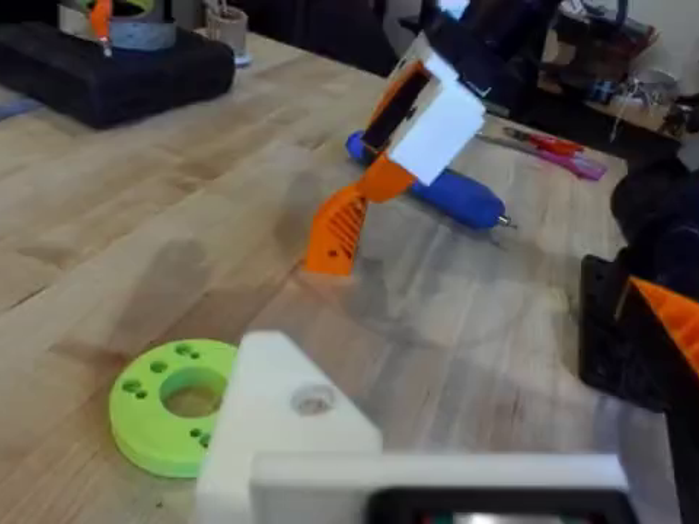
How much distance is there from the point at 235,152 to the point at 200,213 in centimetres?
13.6

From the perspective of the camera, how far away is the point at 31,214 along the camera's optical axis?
1.468 ft

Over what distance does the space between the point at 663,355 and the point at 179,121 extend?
611mm

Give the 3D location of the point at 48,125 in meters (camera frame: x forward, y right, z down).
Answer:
(0.572, -0.312, -0.141)

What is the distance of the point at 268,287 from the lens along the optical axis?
431 mm

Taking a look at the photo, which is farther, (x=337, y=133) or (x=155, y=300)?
(x=337, y=133)

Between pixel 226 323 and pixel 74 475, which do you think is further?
pixel 226 323

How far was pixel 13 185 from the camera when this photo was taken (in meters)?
0.47

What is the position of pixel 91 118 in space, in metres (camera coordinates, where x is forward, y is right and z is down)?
(0.575, -0.271, -0.151)

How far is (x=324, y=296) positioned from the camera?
43.4 centimetres

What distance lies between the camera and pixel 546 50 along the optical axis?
174.9cm

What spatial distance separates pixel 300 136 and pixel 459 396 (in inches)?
16.69

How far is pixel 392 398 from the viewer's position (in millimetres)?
362

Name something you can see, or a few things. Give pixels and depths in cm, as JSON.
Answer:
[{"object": "lime disc", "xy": [178, 403], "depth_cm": 32.3}]

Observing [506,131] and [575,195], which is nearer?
[575,195]

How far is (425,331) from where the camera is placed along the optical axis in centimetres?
42.3

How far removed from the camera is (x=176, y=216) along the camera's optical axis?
48.5 cm

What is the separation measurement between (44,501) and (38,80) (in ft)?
1.57
